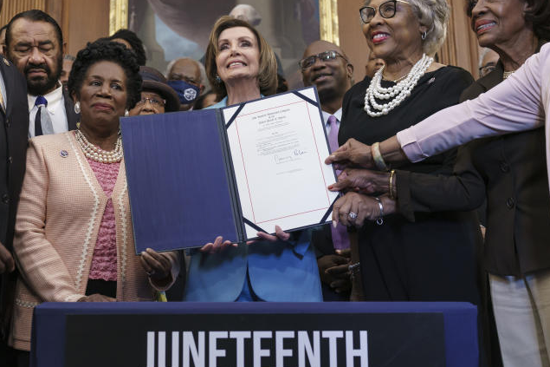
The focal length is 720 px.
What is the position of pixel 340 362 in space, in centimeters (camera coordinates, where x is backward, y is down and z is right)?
(-148, 36, 13)

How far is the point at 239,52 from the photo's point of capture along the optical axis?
8.65 feet

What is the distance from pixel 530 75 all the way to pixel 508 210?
0.40 m

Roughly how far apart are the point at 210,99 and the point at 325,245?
160cm

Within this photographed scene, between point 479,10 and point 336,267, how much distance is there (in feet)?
3.41

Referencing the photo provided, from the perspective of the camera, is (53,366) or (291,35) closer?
(53,366)

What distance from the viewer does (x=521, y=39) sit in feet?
7.77

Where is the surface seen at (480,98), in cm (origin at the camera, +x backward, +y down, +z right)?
(-215, -25, 60)

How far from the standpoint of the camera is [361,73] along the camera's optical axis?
6.25 meters

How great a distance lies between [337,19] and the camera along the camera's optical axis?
615 cm

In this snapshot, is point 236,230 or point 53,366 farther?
point 236,230

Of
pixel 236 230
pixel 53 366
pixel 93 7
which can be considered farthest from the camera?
pixel 93 7

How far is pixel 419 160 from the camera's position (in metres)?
2.22

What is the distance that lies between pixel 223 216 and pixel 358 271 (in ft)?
1.79

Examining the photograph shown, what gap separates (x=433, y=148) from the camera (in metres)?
2.19

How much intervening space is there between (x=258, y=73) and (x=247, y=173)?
65cm

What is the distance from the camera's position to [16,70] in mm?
2483

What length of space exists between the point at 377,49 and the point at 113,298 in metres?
1.22

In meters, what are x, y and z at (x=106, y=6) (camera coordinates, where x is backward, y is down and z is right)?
(-6.07, -1.51, -1.44)

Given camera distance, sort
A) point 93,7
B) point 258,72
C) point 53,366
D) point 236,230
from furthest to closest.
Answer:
point 93,7, point 258,72, point 236,230, point 53,366

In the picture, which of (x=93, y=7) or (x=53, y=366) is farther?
(x=93, y=7)

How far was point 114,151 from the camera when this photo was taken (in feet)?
8.36

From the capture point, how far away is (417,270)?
7.44ft
